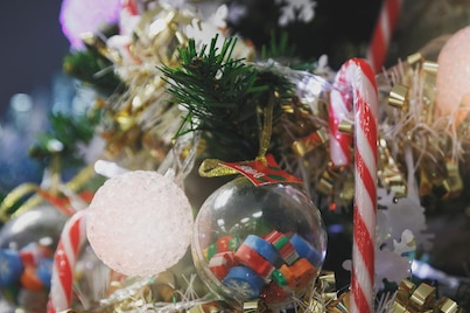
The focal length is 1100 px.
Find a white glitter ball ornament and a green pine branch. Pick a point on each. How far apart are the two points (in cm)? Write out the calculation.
White glitter ball ornament: pixel (139, 223), depth: about 50.2 cm
Green pine branch: pixel (224, 98), depth: about 50.6 cm
Offset across the image: about 6.9 cm
Depth offset = 50.6 - 50.2 = 0.4 cm
Straight-line distance = sqrt(offset across the image^2 + depth offset^2) = sqrt(6.9^2 + 0.4^2) = 6.9 cm
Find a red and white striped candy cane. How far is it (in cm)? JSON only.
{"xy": [363, 213], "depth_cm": 49.8}
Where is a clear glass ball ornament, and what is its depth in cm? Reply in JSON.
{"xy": [259, 242], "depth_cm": 49.0}
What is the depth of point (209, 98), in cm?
50.4
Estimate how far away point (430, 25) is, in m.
0.647
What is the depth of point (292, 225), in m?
0.496
